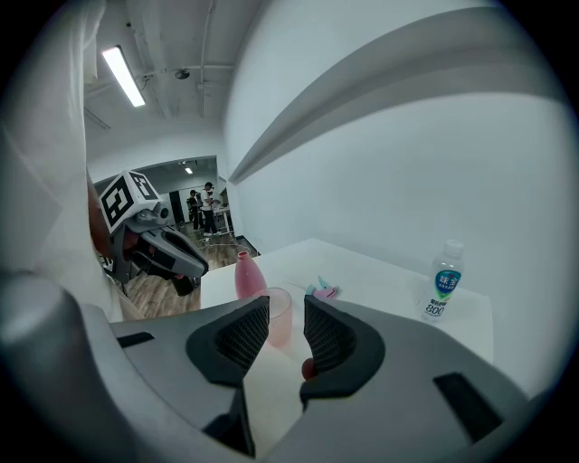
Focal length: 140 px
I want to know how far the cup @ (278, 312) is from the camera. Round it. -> 21 cm
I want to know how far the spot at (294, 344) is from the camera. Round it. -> 22 cm
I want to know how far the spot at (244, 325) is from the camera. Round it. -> 7 cm
